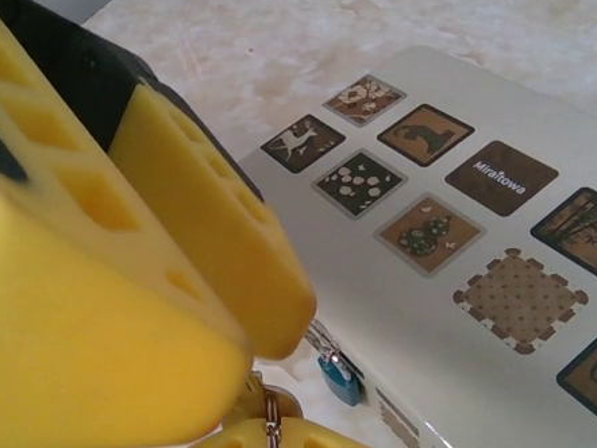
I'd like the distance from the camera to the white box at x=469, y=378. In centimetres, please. 20.8
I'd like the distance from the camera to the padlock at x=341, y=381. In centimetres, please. 27.3
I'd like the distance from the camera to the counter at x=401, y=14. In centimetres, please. 54.2
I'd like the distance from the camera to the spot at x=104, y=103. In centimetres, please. 11.4
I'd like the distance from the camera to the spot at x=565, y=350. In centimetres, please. 20.7
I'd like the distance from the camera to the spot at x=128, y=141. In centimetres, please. 11.3
